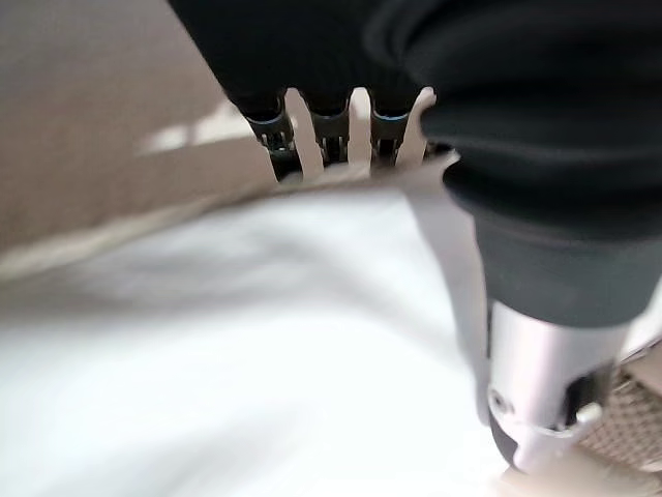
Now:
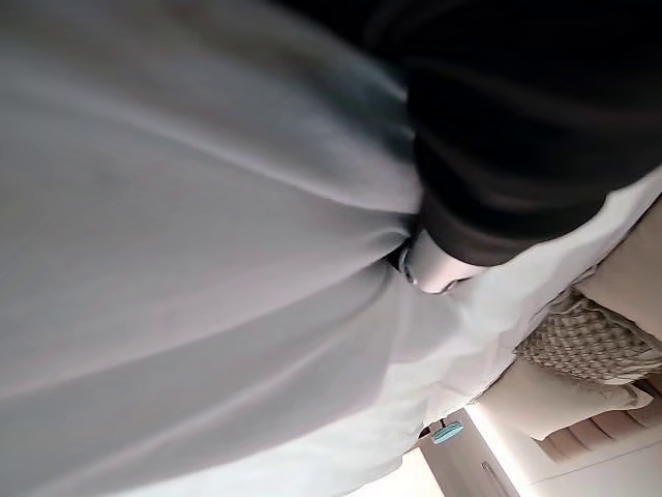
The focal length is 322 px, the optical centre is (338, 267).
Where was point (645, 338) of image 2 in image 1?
out of view
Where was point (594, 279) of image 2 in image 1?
out of view
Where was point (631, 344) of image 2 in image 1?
out of view
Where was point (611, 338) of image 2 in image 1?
out of view
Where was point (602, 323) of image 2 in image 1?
out of view
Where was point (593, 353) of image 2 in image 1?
out of view
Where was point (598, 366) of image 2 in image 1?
out of view
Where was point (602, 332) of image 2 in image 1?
out of view
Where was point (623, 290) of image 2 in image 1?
out of view
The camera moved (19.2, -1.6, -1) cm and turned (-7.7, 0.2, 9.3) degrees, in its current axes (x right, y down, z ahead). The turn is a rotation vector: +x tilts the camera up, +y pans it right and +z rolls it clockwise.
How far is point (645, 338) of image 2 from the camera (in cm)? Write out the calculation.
In image 1: out of view, so can't triangulate
Depth by eye ~ 66.3 cm
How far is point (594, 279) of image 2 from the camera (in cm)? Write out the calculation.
In image 1: out of view, so can't triangulate
Depth by eye ~ 67.3 cm
